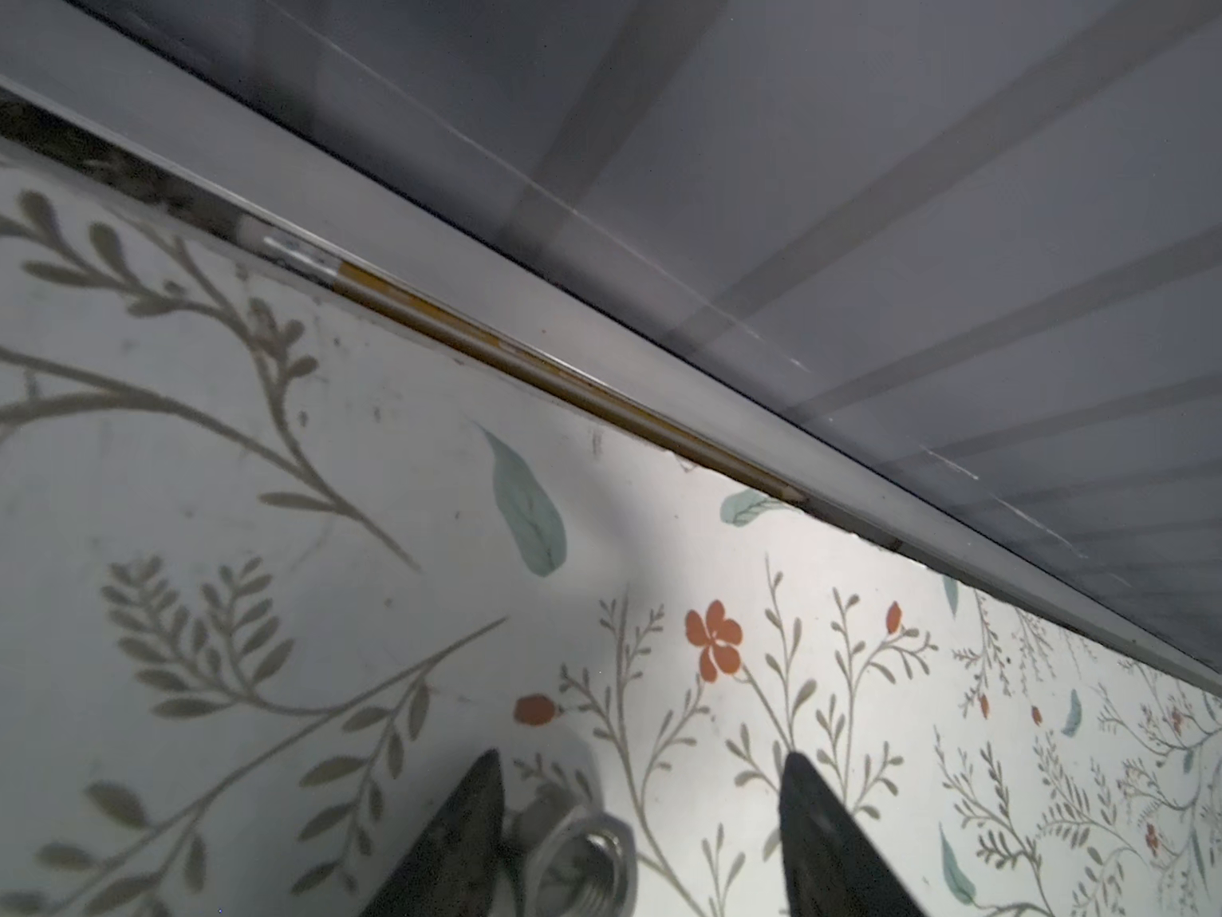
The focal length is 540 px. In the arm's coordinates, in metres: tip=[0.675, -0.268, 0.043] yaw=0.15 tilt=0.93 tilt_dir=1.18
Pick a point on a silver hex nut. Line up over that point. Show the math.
Silver hex nut: pixel (585, 870)
Going straight down, the gripper lands at: (581, 773)
Offset right in the image ≈ 0.001 m
Offset up in the image ≈ -0.016 m
Image right, in the arm's axes = (cos(yaw), sin(yaw)) = (cos(0.15), sin(0.15)) = (0.989, 0.149)
Image up, in the arm's axes = (-sin(yaw), cos(yaw)) = (-0.149, 0.989)
Move = offset right × image right + offset up × image up = 0.001 × (0.989, 0.149) + (-0.016) × (-0.149, 0.989) = (0.003, -0.016) m
Target = tip + move = (0.675, -0.268) + (0.003, -0.016) = (0.678, -0.284) m
Distance to move = √(0.003² + (-0.016)²) = 0.016 m
Already lined up (within 0.02 m)? 0.016 < 0.02, so yes
